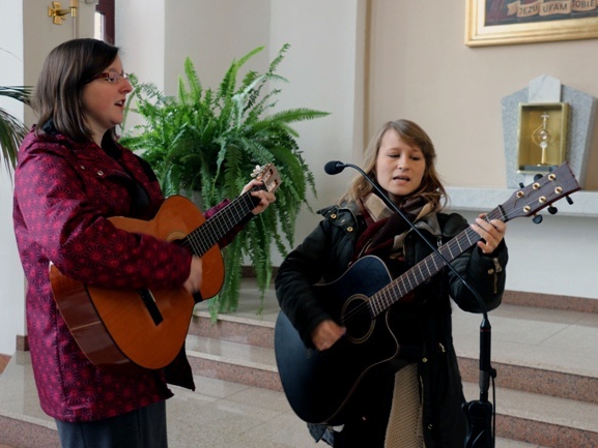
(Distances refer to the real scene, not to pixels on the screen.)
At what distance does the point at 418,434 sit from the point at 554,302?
3.11 metres

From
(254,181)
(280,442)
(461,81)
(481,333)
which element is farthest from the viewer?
(461,81)

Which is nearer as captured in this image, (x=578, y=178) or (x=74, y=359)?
(x=74, y=359)

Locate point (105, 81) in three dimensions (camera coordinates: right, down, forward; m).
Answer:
(-0.43, -0.32, 1.72)

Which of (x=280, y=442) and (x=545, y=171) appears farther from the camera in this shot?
(x=545, y=171)

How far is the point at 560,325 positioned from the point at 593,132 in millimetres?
1220

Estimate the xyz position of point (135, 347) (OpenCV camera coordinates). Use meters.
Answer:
(-0.35, 0.26, 1.66)

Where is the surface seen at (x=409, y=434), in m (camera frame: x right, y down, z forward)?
(0.27, 0.52, 1.91)

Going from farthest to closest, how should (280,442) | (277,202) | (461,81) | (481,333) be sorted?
1. (461,81)
2. (277,202)
3. (280,442)
4. (481,333)

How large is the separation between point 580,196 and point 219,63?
2.60m

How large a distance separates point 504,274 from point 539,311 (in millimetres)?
3011

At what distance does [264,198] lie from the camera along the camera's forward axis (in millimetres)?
2002

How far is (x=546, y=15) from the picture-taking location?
4.73 metres

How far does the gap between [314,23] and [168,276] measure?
408cm

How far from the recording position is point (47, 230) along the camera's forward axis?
1.54m

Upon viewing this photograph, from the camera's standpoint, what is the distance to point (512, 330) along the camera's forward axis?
13.2ft

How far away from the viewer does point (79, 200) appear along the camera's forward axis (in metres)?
1.57

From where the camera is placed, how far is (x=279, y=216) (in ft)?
14.3

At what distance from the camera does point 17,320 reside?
4.21 m

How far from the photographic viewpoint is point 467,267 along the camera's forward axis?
1.80m

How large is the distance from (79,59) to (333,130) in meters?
3.69

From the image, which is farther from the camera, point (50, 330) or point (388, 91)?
point (388, 91)

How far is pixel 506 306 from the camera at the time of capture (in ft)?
15.7
